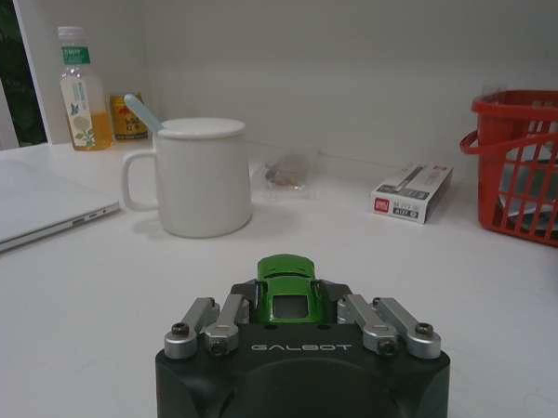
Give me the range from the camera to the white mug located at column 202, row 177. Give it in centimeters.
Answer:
Roughly 31.3cm from the viewpoint.
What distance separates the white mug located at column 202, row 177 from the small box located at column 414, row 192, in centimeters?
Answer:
~21.6cm
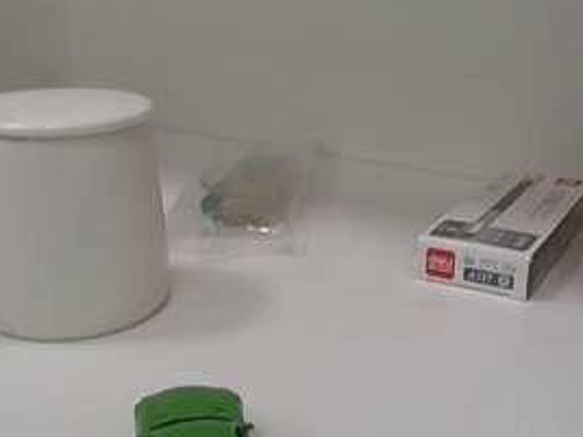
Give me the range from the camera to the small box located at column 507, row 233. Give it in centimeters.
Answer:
Roughly 43.3cm from the viewpoint.
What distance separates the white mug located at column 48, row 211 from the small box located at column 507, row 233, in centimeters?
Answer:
~22.5cm
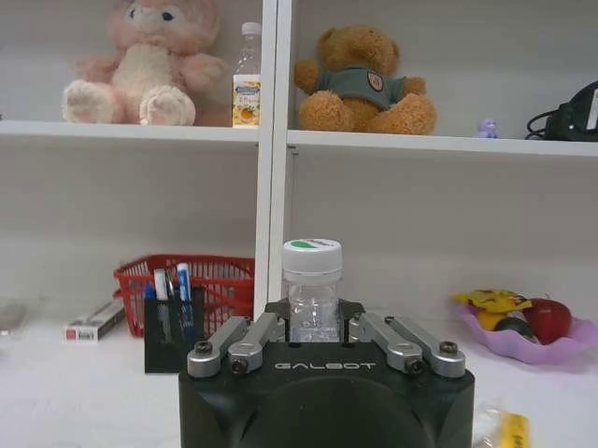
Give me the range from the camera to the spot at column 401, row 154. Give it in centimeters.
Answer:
Roughly 58.3cm from the viewpoint.
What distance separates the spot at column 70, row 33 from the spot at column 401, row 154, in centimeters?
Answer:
~68.5cm
